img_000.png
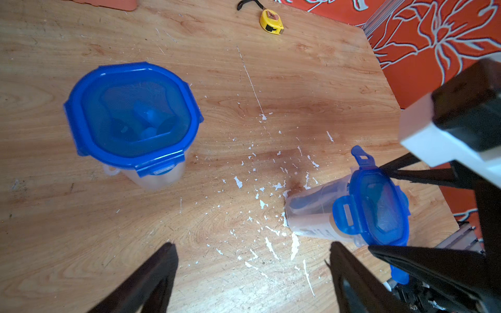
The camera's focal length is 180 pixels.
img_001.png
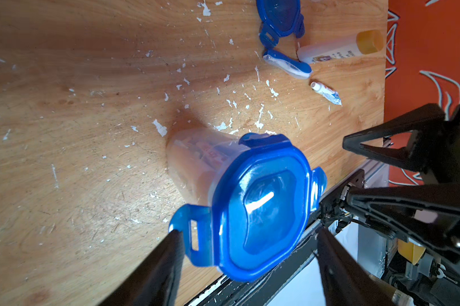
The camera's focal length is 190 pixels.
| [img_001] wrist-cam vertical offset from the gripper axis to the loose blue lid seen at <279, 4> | Up: 4.6 inches |
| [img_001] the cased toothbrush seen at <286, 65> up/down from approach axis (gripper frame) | Up: 1.5 inches |
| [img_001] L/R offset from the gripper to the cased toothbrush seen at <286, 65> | Right: 2.2 inches |
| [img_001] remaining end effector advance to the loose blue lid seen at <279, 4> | 10.6 inches |
